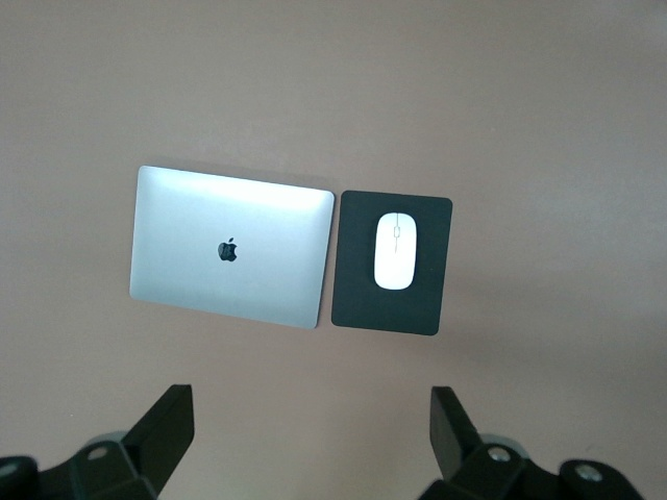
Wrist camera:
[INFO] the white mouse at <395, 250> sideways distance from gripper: Right: 3.7 in.
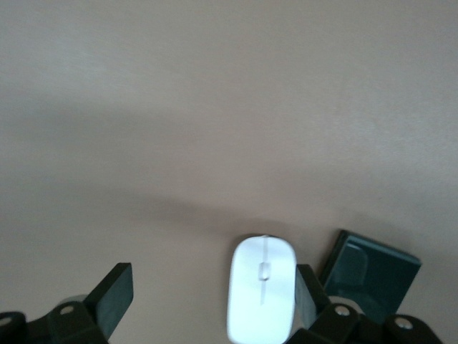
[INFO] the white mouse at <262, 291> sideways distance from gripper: Right: 1.5 in.
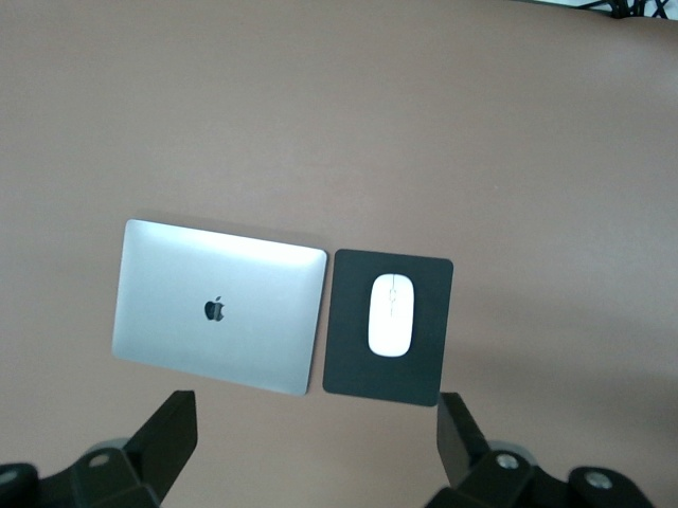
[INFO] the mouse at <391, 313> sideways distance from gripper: Right: 3.0 in.
